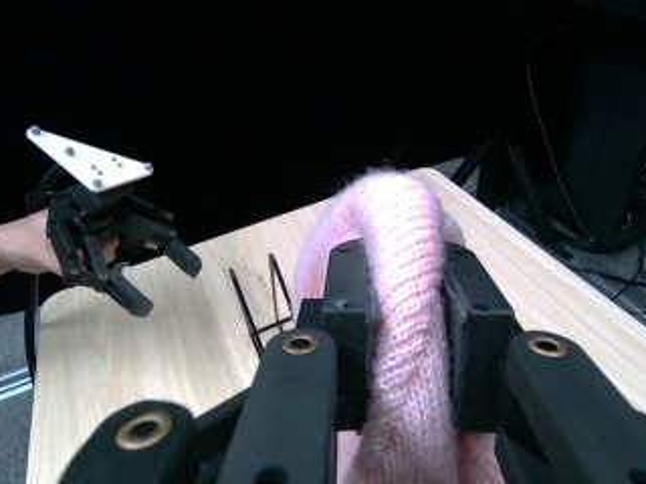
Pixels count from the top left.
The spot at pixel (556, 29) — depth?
122 cm
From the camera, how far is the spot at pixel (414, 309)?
9 cm
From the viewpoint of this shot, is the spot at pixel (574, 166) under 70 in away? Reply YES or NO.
YES
